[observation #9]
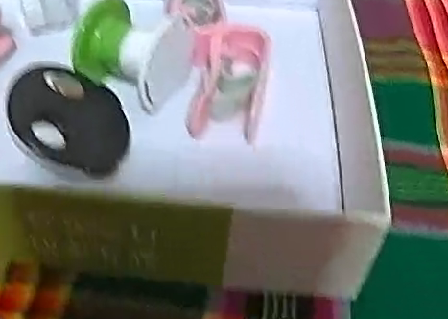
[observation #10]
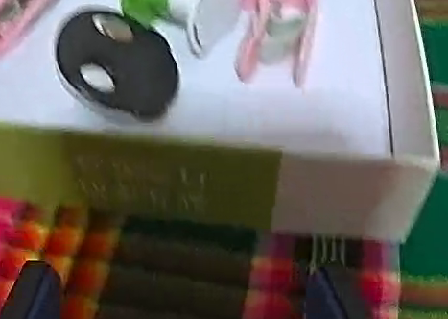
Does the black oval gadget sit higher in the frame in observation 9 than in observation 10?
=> no
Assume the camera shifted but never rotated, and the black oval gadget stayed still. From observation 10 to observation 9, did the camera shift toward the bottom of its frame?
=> no
